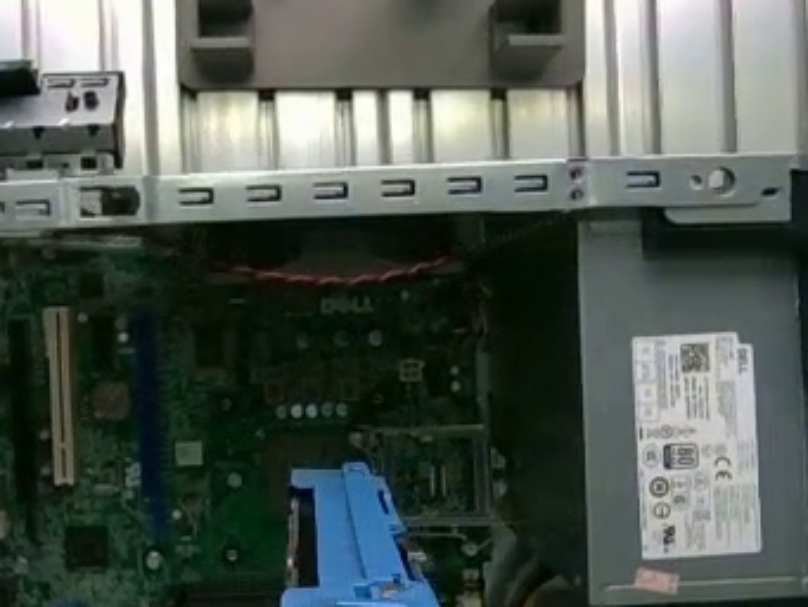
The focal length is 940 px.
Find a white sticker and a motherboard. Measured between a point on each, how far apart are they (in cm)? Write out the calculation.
White sticker: pixel (695, 380), depth: about 32.7 cm
Motherboard: pixel (164, 385), depth: about 46.5 cm
Gap across the image: about 20.6 cm
Depth gap = 46.5 - 32.7 = 13.8 cm
Straight-line distance = sqrt(gap across the image^2 + depth gap^2) = sqrt(20.6^2 + 13.8^2) = 24.8 cm
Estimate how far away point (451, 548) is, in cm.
46.8
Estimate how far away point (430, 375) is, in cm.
46.6
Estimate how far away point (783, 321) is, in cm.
32.6
